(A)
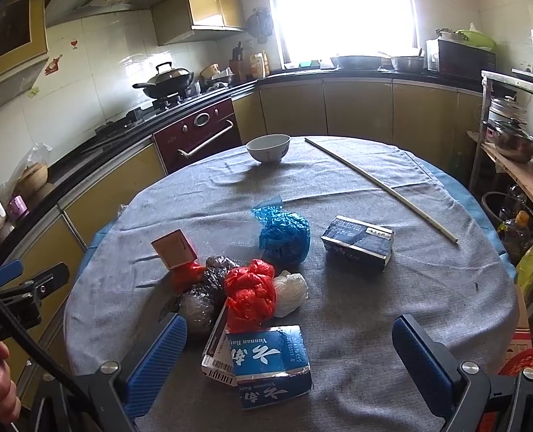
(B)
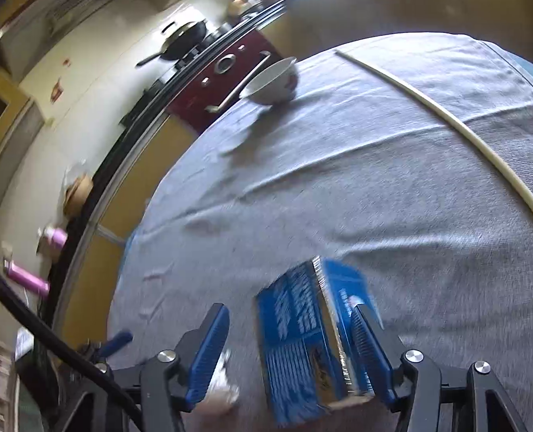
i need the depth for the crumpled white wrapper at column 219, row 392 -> Approximately 14.5 cm.
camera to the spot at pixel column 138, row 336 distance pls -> Approximately 31.5 cm.
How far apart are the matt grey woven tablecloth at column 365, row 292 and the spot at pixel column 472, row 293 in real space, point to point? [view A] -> Approximately 15.0 cm.
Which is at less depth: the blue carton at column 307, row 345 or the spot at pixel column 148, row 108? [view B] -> The blue carton at column 307, row 345.
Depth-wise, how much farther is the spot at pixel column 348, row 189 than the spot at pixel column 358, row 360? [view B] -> Approximately 11.1 cm.
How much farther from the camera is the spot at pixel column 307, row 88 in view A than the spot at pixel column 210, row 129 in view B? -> 78.7 cm.
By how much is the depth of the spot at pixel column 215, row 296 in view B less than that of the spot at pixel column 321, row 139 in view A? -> 48.2 cm.
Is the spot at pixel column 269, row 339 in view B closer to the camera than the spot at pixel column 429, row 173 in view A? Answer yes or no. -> Yes.
